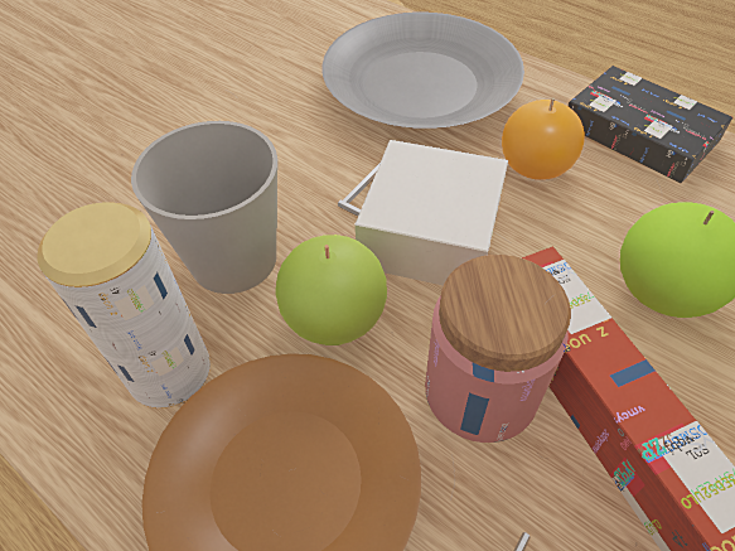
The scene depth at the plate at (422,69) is 58.6 cm.
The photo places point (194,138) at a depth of 40.6 cm.
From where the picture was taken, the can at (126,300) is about 28.8 cm away.
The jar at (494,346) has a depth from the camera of 28.3 cm.
